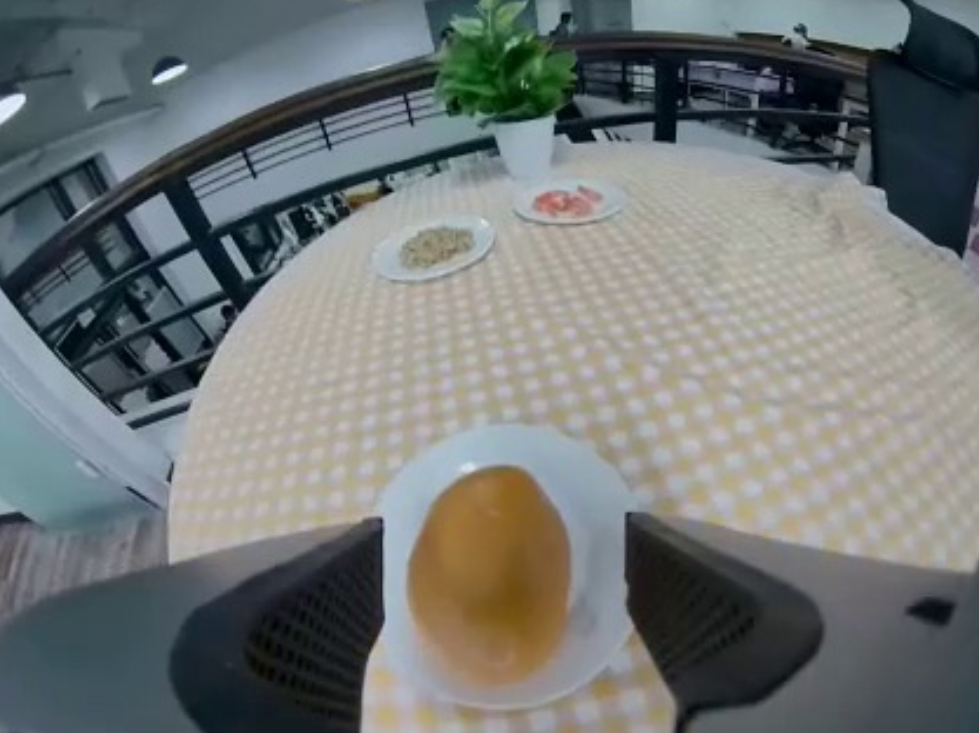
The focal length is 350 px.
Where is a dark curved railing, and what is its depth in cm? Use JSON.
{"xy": [759, 99], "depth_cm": 297.9}
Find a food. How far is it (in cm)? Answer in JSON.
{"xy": [487, 574], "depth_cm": 12.3}
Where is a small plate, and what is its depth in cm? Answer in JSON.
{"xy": [388, 257], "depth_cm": 42.2}
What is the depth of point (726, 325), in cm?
27.3
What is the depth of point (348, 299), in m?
0.382
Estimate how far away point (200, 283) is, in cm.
494.6
